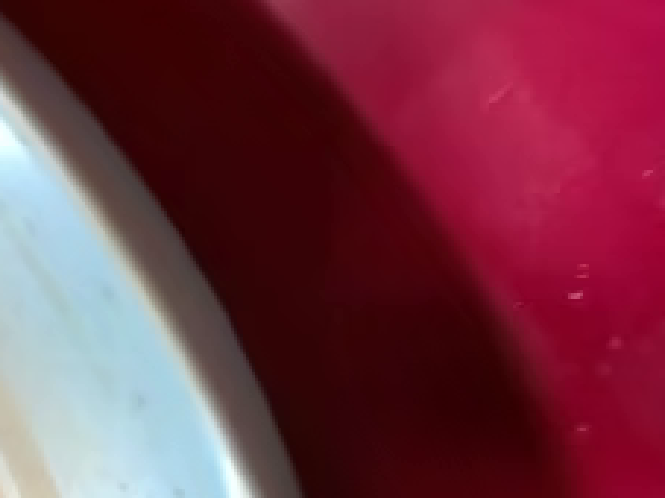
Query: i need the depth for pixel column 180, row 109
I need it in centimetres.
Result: 8.4cm.
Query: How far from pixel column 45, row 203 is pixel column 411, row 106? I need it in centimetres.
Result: About 3.3cm, straight-line.
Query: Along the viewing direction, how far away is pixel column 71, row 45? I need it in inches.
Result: It's about 3.4in away.
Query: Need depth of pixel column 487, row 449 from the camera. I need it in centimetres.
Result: 8.4cm, roughly.
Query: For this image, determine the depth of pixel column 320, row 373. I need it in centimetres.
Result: 8.8cm, roughly.
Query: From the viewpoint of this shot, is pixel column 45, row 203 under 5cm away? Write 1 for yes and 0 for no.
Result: 0
